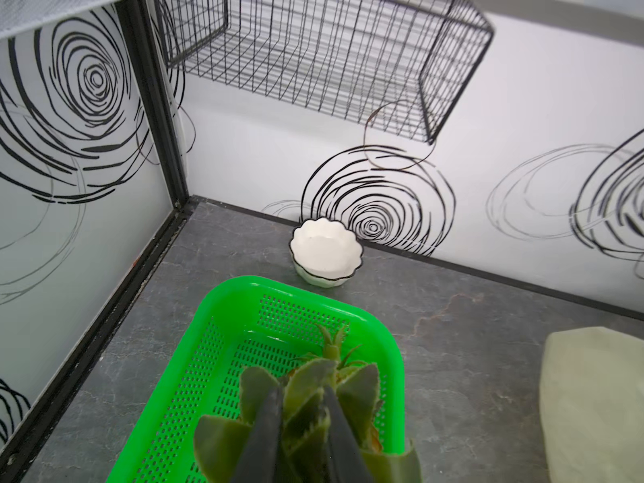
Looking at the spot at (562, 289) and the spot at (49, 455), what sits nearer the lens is the spot at (49, 455).
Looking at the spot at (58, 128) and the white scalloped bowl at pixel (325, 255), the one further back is the white scalloped bowl at pixel (325, 255).
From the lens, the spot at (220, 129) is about 19.6 in away.
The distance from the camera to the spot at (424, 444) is 15.1 in.
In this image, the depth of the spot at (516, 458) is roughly 15.8 in.
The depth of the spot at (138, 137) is 17.2 in.
